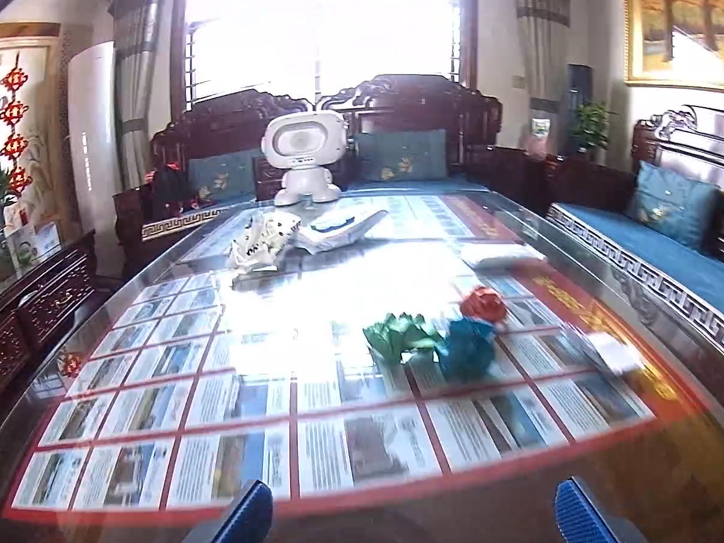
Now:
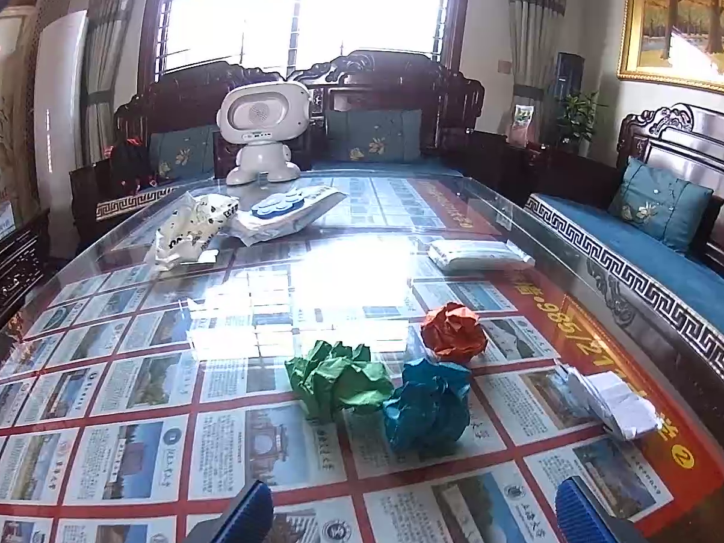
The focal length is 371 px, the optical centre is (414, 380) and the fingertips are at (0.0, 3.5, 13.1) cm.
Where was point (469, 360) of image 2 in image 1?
[495, 323]
